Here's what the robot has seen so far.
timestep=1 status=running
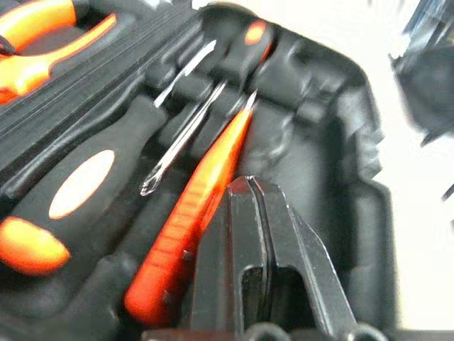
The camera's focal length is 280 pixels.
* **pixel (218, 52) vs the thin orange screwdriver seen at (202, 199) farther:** pixel (218, 52)
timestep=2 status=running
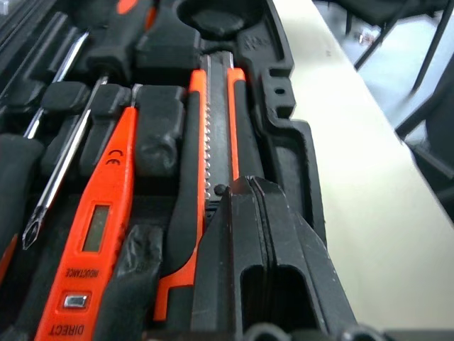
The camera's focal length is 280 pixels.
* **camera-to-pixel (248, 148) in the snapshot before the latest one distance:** 0.134 m
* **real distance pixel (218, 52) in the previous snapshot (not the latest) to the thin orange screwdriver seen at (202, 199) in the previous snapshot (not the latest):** 0.125 m
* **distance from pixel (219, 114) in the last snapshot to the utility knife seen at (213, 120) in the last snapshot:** 0.005 m
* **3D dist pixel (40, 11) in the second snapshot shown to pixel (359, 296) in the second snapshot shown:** 0.203 m
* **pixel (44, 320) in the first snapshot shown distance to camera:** 0.083 m
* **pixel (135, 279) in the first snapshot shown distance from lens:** 0.082 m
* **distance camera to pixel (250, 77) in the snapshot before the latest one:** 0.171 m
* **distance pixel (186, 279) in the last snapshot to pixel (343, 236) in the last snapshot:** 0.061 m
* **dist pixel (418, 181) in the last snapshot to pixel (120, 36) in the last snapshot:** 0.155 m
